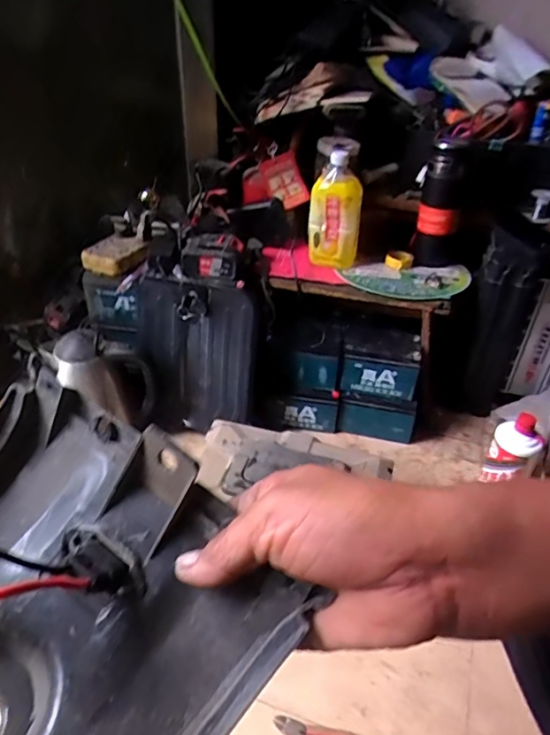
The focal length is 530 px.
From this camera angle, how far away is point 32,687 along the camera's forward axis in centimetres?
27.1

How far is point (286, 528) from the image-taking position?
0.232m

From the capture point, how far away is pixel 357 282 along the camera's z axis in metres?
1.053

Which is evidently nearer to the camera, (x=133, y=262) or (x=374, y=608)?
(x=374, y=608)

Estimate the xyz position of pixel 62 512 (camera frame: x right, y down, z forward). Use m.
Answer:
(-0.121, 0.082, 0.304)

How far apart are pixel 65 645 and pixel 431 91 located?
1.211 metres

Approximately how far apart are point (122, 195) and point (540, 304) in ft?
3.130

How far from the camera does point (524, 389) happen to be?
1234 millimetres

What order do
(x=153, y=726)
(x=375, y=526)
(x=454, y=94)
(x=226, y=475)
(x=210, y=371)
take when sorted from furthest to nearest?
(x=454, y=94) > (x=210, y=371) > (x=226, y=475) > (x=153, y=726) > (x=375, y=526)

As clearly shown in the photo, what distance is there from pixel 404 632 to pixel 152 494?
0.481 ft

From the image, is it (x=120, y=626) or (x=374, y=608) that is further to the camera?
(x=120, y=626)

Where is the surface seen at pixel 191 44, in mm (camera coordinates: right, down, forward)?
(-163, -630, 1046)

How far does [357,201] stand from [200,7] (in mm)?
465

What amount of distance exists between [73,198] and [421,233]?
80.1cm

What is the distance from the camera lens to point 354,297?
1023 mm

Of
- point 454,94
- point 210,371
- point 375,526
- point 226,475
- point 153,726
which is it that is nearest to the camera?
point 375,526

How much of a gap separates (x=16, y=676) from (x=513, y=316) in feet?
3.550

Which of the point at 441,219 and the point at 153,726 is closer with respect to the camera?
the point at 153,726

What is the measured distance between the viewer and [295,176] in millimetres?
1139

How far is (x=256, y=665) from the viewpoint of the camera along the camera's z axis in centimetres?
25.3

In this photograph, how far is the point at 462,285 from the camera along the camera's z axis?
1.086 m

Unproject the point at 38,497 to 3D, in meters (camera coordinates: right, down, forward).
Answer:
(-0.138, 0.075, 0.311)

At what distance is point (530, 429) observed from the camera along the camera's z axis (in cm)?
92.0
